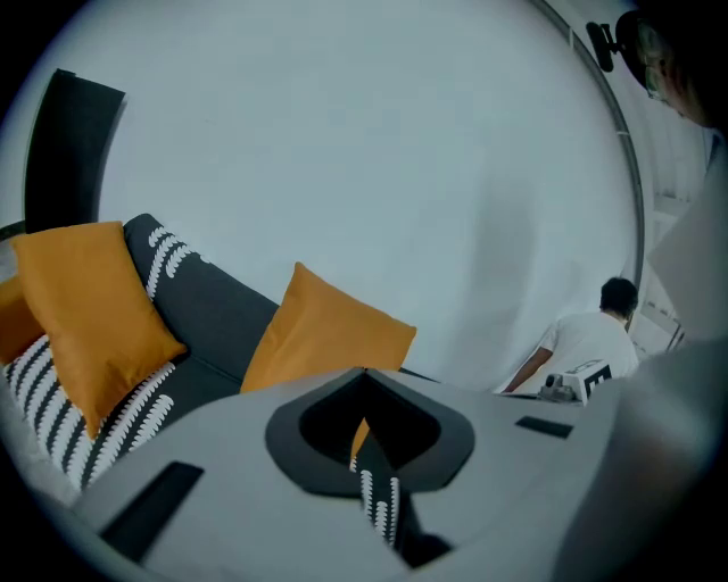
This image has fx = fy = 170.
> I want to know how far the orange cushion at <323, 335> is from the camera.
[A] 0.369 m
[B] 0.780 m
[A]
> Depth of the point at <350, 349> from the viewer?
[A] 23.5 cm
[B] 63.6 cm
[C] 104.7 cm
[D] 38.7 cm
[D]
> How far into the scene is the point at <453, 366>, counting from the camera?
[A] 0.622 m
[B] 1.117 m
[A]
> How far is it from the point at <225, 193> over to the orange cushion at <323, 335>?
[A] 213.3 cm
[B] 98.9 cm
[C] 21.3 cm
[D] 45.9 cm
[D]
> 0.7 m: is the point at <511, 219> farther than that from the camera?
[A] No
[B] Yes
[A]
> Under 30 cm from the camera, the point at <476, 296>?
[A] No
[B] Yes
[A]
